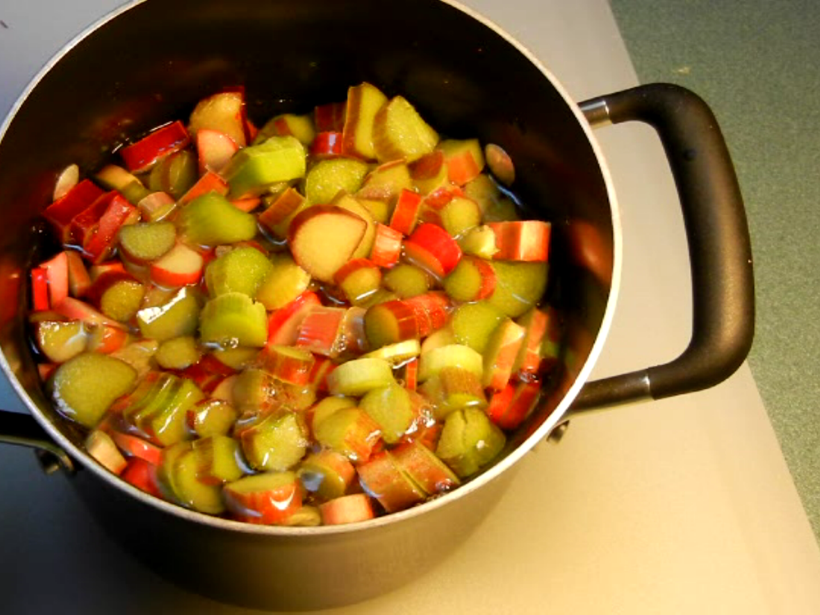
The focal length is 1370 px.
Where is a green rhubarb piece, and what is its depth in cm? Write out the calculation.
Location: (90, 386)
Opposite edges: (53, 403), (131, 368)
Size in pixels = sqrt((131 - 53)**2 + (403 - 368)**2) = 85 px
True size ~ 3.2 cm
Distance = focal length * true size / size in pixels = 1370 * 3.2 / 85 = 51.6 cm
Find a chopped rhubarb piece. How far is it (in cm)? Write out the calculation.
Location: (265, 497)
Opposite edges: (224, 501), (303, 493)
Size in pixels = sqrt((303 - 224)**2 + (501 - 493)**2) = 79 px
True size ~ 2.8 cm
Distance = focal length * true size / size in pixels = 1370 * 2.8 / 79 = 48.6 cm
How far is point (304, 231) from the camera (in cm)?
54.0
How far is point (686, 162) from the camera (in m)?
0.48
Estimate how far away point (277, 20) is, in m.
0.57
